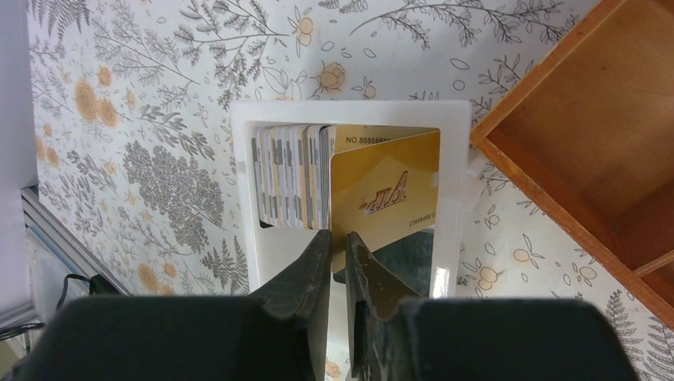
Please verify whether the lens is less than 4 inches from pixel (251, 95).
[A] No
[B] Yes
A
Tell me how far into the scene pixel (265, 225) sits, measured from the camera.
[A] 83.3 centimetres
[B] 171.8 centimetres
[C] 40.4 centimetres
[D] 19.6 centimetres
D
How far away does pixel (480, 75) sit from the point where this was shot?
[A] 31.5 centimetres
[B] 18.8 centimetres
B
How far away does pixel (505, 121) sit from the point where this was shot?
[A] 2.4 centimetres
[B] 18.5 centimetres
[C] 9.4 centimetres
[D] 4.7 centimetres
B
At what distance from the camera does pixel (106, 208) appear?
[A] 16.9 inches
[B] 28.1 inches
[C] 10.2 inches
A
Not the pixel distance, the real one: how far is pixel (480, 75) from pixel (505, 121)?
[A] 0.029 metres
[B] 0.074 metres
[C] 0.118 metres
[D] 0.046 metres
A
